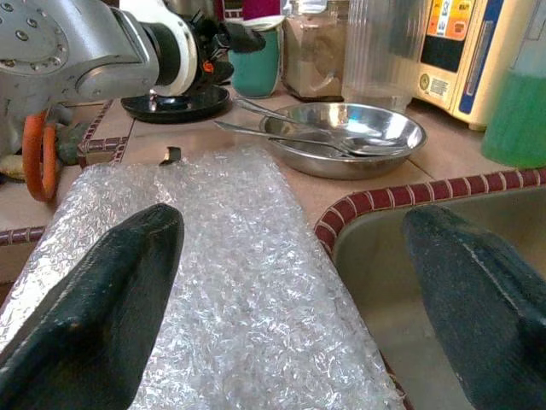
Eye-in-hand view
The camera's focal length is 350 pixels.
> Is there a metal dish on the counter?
Yes, a shiny round metal dish sits on the counter near the sink.
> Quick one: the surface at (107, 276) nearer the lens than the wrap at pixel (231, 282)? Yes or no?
yes
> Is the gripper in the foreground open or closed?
The gripper is open, with its two dark fingers spread wide apart.
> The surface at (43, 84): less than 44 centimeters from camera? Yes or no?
yes
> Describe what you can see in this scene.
A tiled counter next to a metal sink has a sheet of bubble wrap spread across the front, between two dark gripper fingers. Behind it are a shiny metal dish with utensils, some containers and a yellowish box-like item, with a bottle of green liquid at the right. A grey and white robot arm reaches in from the upper left.
